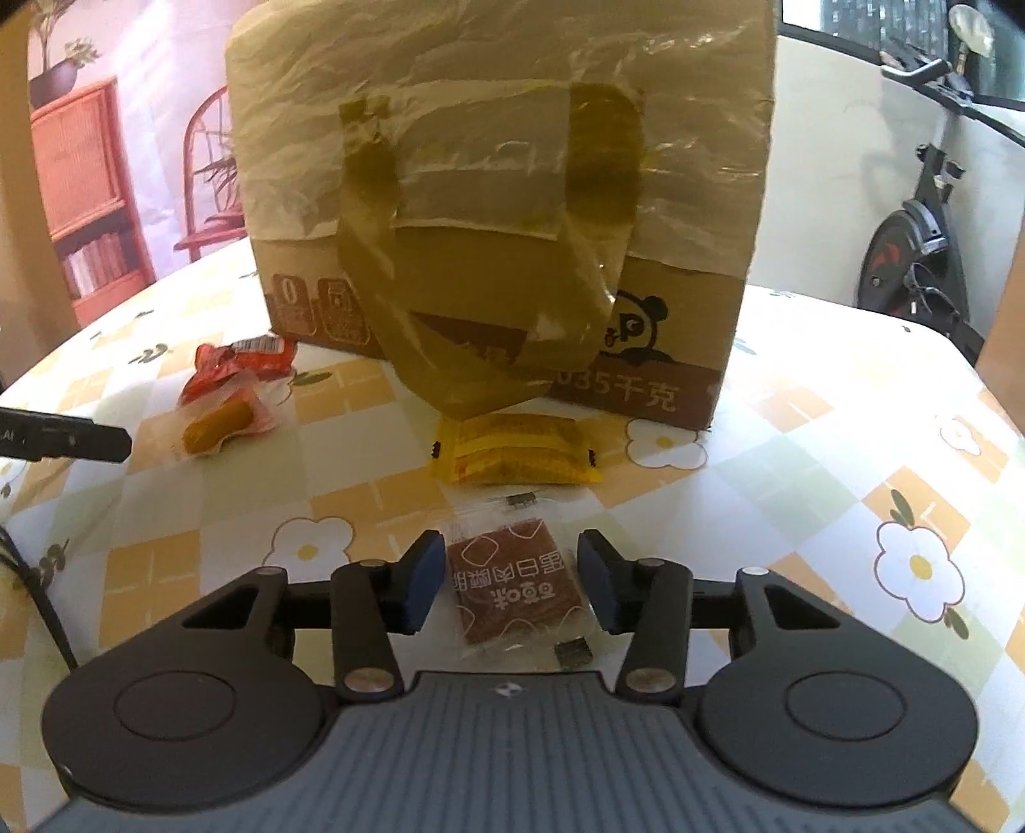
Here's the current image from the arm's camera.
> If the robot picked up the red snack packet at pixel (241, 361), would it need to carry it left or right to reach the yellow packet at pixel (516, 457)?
Right
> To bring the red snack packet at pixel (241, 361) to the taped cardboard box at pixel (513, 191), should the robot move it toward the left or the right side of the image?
Right
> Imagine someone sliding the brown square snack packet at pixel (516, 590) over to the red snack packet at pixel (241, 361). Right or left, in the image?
Left
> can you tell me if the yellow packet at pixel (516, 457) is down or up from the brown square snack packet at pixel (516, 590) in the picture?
Up
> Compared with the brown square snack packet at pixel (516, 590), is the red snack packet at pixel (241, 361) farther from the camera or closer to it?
Farther
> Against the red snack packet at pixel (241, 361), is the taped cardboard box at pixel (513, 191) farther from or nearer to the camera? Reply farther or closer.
Closer
